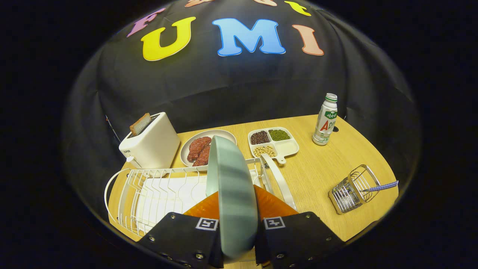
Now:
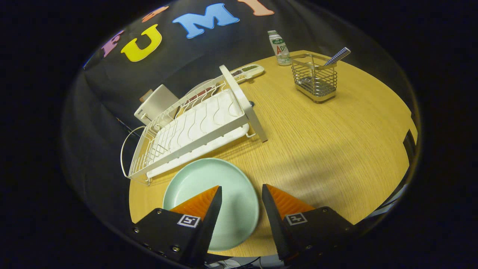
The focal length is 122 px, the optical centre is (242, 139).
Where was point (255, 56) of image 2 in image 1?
[283, 110]
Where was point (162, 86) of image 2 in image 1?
[163, 115]
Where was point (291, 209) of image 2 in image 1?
on the gripper
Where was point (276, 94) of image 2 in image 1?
[307, 200]
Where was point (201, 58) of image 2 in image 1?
[223, 92]
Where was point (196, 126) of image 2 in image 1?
hidden
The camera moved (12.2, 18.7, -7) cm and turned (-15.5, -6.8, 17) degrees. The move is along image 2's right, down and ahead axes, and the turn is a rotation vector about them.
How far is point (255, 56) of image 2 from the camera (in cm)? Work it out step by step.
Match in image 1: (283, 110)
Lens distortion: too large to triangulate
Estimated depth ≈ 62.3 cm
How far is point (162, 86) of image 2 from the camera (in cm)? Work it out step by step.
Match in image 1: (163, 115)
Lens distortion: too large to triangulate
Estimated depth ≈ 44.2 cm
